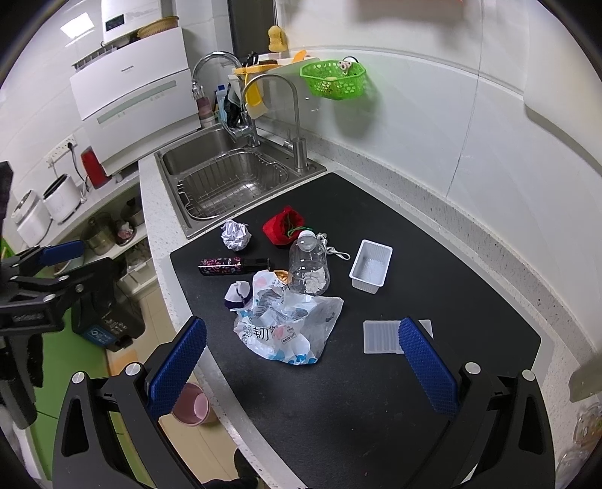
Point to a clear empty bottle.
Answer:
(309, 265)

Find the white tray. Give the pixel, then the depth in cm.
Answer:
[371, 266], 38.3 cm

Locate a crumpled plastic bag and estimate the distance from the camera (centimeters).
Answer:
(288, 325), 27.0 centimeters

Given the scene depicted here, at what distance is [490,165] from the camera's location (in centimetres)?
28.1

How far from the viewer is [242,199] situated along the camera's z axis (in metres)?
0.769

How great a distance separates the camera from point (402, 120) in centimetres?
38.5

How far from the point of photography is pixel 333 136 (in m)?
0.581

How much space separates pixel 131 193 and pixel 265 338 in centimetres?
144.9

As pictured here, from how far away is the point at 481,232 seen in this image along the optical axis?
0.353 meters

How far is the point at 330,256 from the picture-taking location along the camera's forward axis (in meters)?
0.405

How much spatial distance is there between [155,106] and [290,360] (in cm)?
110.6

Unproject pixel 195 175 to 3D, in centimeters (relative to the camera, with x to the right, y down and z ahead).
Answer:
(-36.7, -27.2, 69.1)

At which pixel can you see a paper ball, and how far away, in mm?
(236,234), 388 mm

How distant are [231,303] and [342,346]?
0.175 metres

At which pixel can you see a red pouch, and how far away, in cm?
(282, 226), 39.3 cm

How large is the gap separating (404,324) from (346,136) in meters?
0.566

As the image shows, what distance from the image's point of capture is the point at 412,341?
9.3 centimetres

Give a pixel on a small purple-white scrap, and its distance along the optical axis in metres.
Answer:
(237, 293), 0.329 metres

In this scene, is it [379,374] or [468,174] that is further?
[468,174]

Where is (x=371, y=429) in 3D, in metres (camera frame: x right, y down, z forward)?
(0.086, 0.219, 0.221)

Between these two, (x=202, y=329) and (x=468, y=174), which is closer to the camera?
(x=202, y=329)

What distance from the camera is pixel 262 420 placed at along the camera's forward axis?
0.780 feet

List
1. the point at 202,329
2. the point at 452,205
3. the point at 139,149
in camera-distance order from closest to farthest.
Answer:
the point at 202,329, the point at 452,205, the point at 139,149
